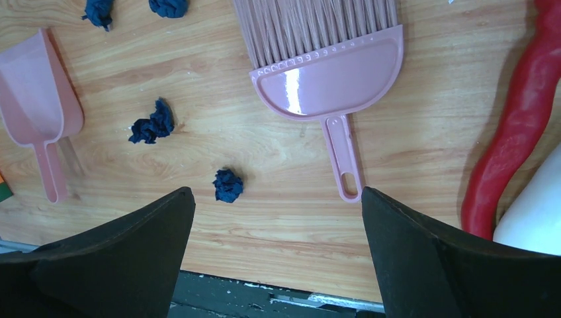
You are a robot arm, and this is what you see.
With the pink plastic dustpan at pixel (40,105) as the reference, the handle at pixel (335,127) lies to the right in the picture.
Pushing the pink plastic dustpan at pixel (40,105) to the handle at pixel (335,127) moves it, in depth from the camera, closer
